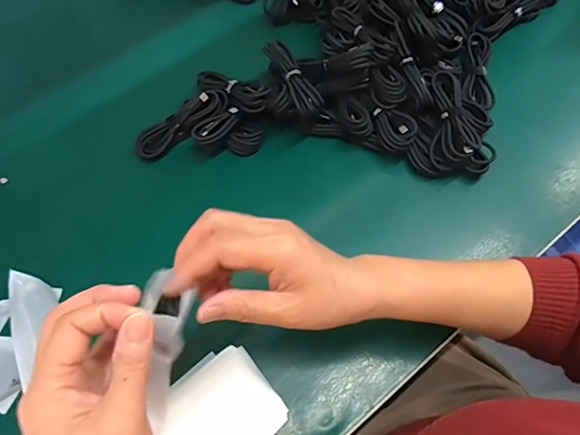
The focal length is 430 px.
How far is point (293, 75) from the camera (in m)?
0.47
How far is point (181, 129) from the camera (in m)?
0.48
